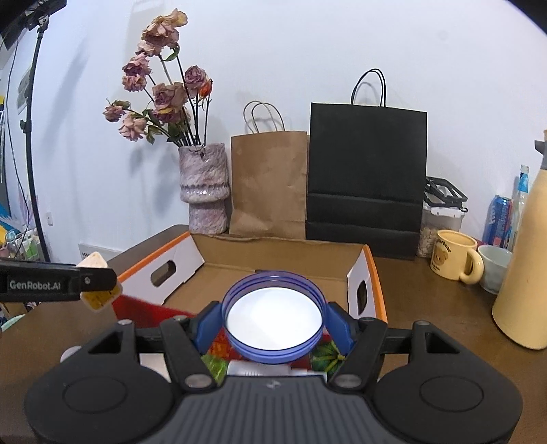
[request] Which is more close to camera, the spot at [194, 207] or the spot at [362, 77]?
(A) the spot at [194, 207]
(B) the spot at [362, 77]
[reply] B
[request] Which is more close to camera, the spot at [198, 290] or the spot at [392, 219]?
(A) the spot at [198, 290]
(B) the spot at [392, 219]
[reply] A
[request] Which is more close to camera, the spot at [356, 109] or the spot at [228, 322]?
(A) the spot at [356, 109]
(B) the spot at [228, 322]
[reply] B
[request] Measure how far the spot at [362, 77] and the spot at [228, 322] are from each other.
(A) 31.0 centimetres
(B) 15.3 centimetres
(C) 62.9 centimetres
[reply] C
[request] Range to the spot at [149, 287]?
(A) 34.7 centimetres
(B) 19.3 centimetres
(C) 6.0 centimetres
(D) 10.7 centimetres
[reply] A
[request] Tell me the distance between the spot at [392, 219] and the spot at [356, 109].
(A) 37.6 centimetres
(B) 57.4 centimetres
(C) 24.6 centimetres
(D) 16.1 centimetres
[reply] C
